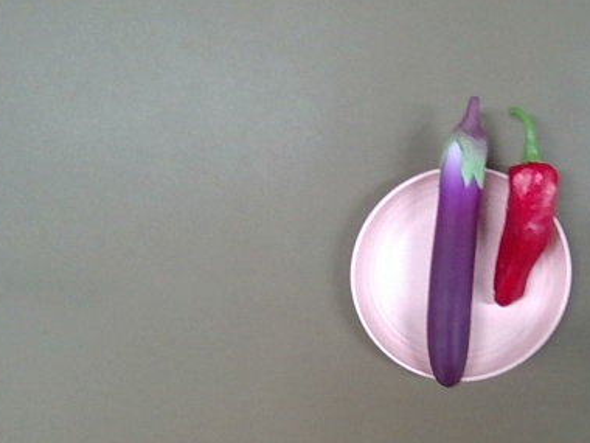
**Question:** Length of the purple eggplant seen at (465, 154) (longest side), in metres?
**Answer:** The span of the purple eggplant seen at (465, 154) along its longest direction is 0.246 m.

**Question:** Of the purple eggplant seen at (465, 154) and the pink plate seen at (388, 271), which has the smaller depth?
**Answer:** Looking at the purple eggplant seen at (465, 154) and the pink plate seen at (388, 271), what sits nearer the lens is the purple eggplant.

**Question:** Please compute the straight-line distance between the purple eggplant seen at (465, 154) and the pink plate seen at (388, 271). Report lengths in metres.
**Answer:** Measured point to point, the purple eggplant seen at (465, 154) and the pink plate seen at (388, 271) are 0.136 m apart.

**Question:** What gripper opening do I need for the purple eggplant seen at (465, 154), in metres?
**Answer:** A gripper closing on the purple eggplant seen at (465, 154) needs an opening of about 0.037 m.

